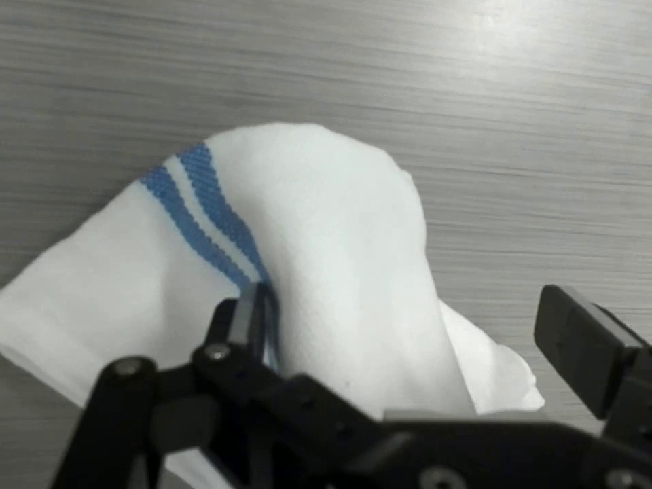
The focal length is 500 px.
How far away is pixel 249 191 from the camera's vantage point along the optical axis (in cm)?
15.5

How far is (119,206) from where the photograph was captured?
0.167 meters

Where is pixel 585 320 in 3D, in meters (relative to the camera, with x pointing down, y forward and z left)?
(0.021, 0.139, -0.071)

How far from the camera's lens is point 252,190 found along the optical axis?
0.155 metres

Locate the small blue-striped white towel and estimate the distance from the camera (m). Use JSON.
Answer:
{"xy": [339, 231], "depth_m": 0.163}

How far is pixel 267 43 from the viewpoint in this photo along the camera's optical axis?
178mm

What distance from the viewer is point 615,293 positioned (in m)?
0.233

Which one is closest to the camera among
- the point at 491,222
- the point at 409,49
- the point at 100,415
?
the point at 100,415

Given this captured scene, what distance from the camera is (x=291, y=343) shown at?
15.1cm

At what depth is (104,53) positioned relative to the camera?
166 millimetres

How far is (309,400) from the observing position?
0.092 metres

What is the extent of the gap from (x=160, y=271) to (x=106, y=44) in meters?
0.079

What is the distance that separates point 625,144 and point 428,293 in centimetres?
11.9

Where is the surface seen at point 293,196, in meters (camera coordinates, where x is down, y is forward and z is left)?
(-0.015, 0.157, 0.010)

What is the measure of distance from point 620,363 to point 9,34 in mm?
204

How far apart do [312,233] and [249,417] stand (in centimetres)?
7.2

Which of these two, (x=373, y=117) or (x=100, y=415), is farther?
(x=373, y=117)

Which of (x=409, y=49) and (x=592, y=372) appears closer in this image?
(x=592, y=372)
